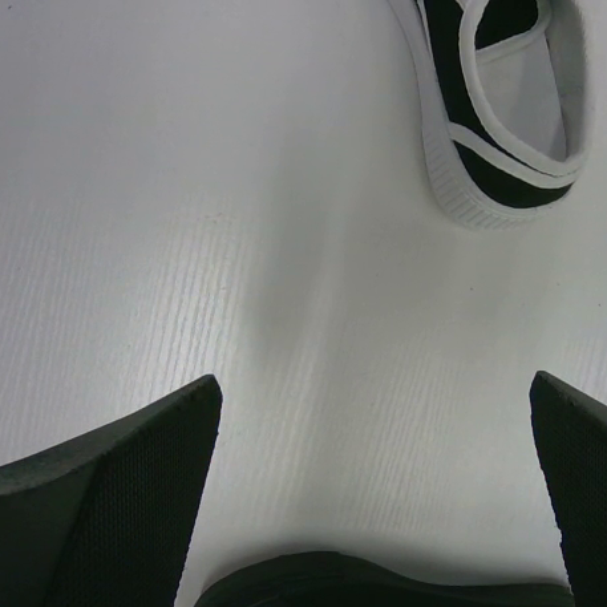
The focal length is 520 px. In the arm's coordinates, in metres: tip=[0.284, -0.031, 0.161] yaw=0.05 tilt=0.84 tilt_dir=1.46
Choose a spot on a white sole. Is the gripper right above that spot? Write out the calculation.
White sole: at (458, 197)
Where the gripper would land: (326, 339)
Error right in the image ≈ 0.067 m
Error up in the image ≈ 0.076 m
Image right, in the arm's axes = (cos(yaw), sin(yaw)) = (cos(0.05), sin(0.05)) = (0.999, 0.050)
Image up, in the arm's axes = (-sin(yaw), cos(yaw)) = (-0.050, 0.999)
Move = error right × image right + error up × image up = 0.067 × (0.999, 0.050) + 0.076 × (-0.050, 0.999) = (0.063, 0.079) m
New position = tip + move = (0.284, -0.031) + (0.063, 0.079) = (0.347, 0.048) m
Distance to move = √(0.063² + 0.079²) = 0.101 m
Lined up (within 0.02 m)? 0.101 ≥ 0.02, so no
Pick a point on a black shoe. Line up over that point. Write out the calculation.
Black shoe: at (311, 593)
Where the gripper would land: (326, 339)
Error right in the image ≈ -0.011 m
Error up in the image ≈ -0.135 m
Image right, in the arm's axes = (cos(yaw), sin(yaw)) = (cos(0.05), sin(0.05)) = (0.999, 0.050)
Image up, in the arm's axes = (-sin(yaw), cos(yaw)) = (-0.050, 0.999)
Move = error right × image right + error up × image up = -0.011 × (0.999, 0.050) + (-0.135) × (-0.050, 0.999) = (-0.004, -0.135) m
New position = tip + move = (0.284, -0.031) + (-0.004, -0.135) = (0.280, -0.166) m
Distance to move = √((-0.004)² + (-0.135)²) = 0.135 m
Lined up before the move (within 0.02 m)? 0.135 ≥ 0.02, so no
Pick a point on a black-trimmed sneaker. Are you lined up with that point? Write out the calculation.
Black-trimmed sneaker: at (500, 64)
Where the gripper would land: (326, 339)
Error right in the image ≈ 0.085 m
Error up in the image ≈ 0.142 m
Image right, in the arm's axes = (cos(yaw), sin(yaw)) = (cos(0.05), sin(0.05)) = (0.999, 0.050)
Image up, in the arm's axes = (-sin(yaw), cos(yaw)) = (-0.050, 0.999)
Move = error right × image right + error up × image up = 0.085 × (0.999, 0.050) + 0.142 × (-0.050, 0.999) = (0.078, 0.146) m
New position = tip + move = (0.284, -0.031) + (0.078, 0.146) = (0.362, 0.115) m
Distance to move = √(0.078² + 0.146²) = 0.166 m
Lined up (within 0.02 m)? 0.166 ≥ 0.02, so no
